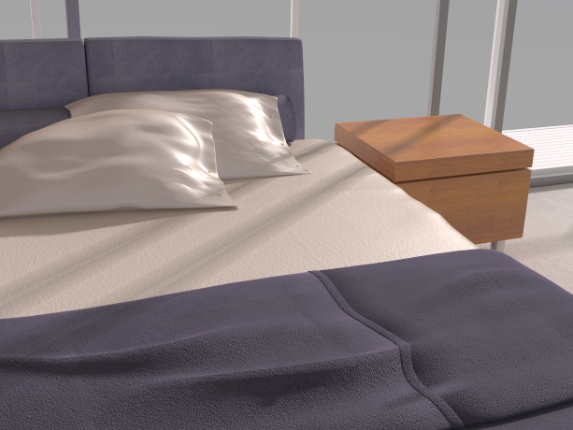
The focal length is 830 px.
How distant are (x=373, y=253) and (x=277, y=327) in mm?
552

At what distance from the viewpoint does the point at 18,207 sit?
2419 mm

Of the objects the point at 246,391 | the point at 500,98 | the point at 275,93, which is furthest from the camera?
the point at 500,98

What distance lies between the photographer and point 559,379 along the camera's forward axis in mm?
1654

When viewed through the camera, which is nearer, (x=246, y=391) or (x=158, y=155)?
(x=246, y=391)

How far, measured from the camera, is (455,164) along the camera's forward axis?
3149mm

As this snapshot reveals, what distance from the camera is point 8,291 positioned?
2031mm

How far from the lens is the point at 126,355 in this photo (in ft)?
5.44

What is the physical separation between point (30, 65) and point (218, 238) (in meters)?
1.10

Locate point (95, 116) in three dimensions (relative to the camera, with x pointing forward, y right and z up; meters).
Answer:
(2.74, -0.62, 0.32)

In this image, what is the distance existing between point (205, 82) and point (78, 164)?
31.6 inches

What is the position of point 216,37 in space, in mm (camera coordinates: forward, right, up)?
(3190, -268, 680)

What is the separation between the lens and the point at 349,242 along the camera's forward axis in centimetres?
234

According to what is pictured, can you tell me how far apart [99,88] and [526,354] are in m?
1.92

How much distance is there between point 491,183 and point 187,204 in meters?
1.32

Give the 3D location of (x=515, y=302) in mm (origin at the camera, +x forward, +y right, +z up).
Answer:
(1940, 542, -207)

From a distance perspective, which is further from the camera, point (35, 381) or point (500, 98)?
point (500, 98)

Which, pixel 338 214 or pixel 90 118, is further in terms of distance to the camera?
pixel 90 118

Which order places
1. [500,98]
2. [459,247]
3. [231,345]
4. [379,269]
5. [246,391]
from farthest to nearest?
[500,98]
[459,247]
[379,269]
[231,345]
[246,391]

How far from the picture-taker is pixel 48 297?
2.00 meters

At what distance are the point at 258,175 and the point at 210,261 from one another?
2.23 feet

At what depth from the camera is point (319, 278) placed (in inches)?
82.1

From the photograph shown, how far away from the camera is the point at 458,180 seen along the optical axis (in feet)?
10.4
